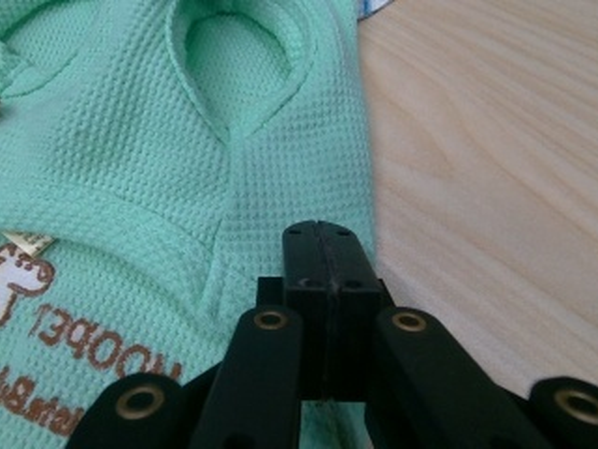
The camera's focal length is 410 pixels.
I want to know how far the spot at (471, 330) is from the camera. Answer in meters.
Around 0.112 meters.

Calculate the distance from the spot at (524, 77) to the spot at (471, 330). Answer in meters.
I get 0.094 meters.

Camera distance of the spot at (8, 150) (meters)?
It's roughly 0.110 meters from the lens.

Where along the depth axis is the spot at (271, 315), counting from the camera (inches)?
It's about 2.7 inches away.

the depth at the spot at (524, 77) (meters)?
Somewhere near 0.147 meters.

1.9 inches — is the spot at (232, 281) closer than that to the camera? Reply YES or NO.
NO

